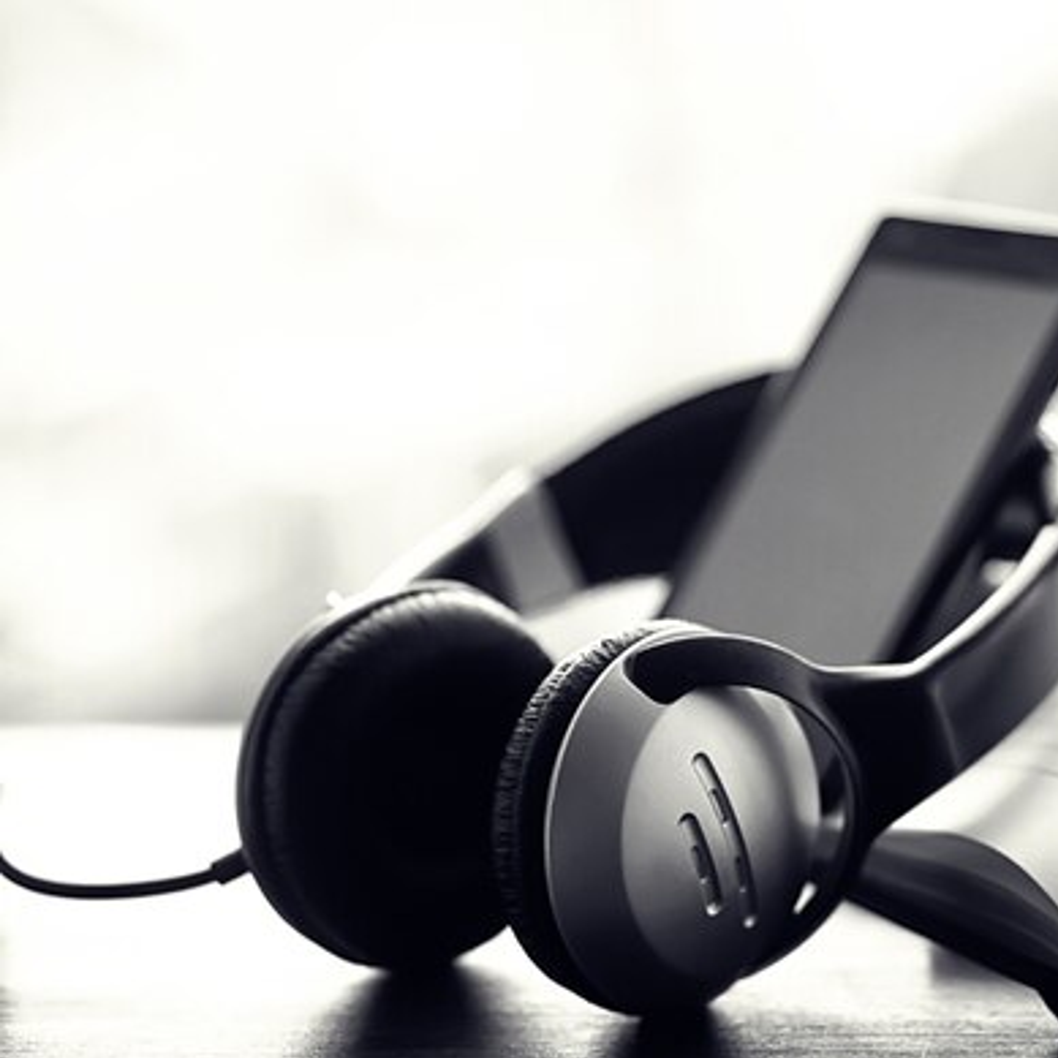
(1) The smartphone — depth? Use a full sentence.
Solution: In this image, the depth of the smartphone is roughly 887mm.
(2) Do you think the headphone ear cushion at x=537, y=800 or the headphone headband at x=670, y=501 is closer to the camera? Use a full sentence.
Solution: Looking at the headphone ear cushion at x=537, y=800 and the headphone headband at x=670, y=501, what sits nearer the lens is the headphone ear cushion.
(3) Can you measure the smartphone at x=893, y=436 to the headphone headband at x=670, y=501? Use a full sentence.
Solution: The distance of the smartphone at x=893, y=436 from the headphone headband at x=670, y=501 is about 113mm.
